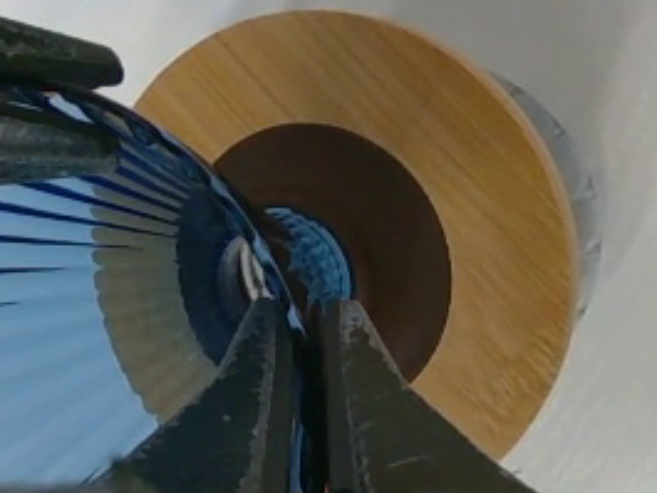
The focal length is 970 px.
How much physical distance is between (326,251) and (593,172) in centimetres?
12.0

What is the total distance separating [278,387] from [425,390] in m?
0.111

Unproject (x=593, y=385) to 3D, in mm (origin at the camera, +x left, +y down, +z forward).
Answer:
(-83, 43, 305)

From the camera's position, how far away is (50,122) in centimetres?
14.1

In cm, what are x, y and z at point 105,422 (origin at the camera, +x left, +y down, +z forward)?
(4.5, 3.5, 19.6)

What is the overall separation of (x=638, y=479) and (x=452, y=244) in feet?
0.455

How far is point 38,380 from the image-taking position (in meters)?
0.191

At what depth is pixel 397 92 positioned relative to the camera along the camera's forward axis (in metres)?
0.213

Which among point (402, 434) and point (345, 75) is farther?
point (345, 75)

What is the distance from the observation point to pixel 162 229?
7.84 inches

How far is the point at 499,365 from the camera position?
0.684 feet

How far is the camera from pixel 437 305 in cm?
21.4

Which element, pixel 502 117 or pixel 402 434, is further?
pixel 502 117

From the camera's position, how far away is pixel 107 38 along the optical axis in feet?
1.164

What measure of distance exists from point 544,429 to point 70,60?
221 mm

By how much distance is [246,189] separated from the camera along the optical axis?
223mm

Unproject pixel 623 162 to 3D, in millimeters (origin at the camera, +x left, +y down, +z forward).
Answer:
(-88, -25, 290)

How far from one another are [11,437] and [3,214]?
0.141 ft

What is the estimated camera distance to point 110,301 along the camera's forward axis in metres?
0.198

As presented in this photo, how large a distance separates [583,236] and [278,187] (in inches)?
4.67

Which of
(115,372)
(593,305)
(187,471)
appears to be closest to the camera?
(187,471)

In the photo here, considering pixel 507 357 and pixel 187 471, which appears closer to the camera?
pixel 187 471

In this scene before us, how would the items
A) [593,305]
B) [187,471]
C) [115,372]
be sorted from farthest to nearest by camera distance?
[593,305] > [115,372] > [187,471]
